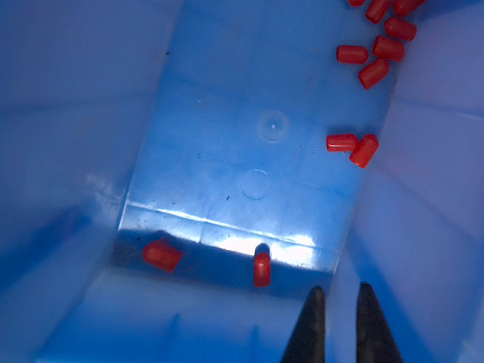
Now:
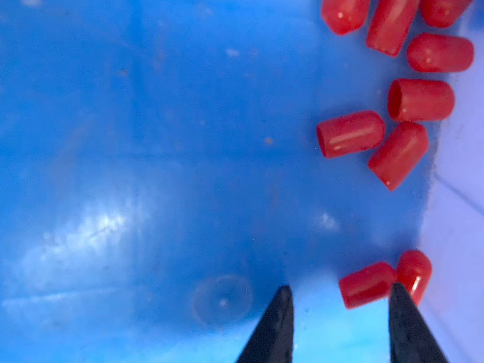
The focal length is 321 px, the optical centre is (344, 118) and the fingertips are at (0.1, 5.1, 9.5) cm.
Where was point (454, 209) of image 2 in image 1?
[399, 108]
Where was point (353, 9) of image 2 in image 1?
out of view
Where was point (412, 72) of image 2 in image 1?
[385, 35]
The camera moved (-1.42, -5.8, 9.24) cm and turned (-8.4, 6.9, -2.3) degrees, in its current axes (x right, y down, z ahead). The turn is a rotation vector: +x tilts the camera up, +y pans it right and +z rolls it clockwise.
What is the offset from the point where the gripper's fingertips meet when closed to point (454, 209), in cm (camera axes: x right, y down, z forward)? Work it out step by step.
Match in image 1: (399, 108)
Lens distortion: small
Corrected for the turn = (399, 108) rotated by (8.4, -6.9, 2.3) degrees = (362, 62)
Shift in y = 62 − 209 = -147 px
Pixels from centre = 62 − 118 = -56 px
Depth = (focal length × move down − pixels from centre × move ahead) ÷ shift = (321 × (-5.8) − (-56) × 9.24) ÷ (-147) = (-1861.8 − (-517.44)) ÷ (-147) = -1344.36 ÷ (-147) = 9.1 cm
Right of the camera ≈ 3.1 cm
Down from the camera ≈ 2.4 cm
From the fingertips = (right, down, depth) − fingertips = (3.1, 2.4, 9.1) − (0.1, 5.1, 9.5) = (3.0, -2.7, -0.4) cm
Between the fingers? no
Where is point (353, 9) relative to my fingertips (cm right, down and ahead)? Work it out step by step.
Match in image 1: out of view, so can't triangulate
Depth ≈ 7.5 cm
Right of the camera ≈ 0.2 cm
Down from the camera ≈ -2.4 cm
From the fingertips = (right, down, depth) − fingertips = (0.2, -2.4, 7.5) − (0.1, 5.1, 9.5) = (0.1, -7.5, -2.0) cm
Between the fingers? no
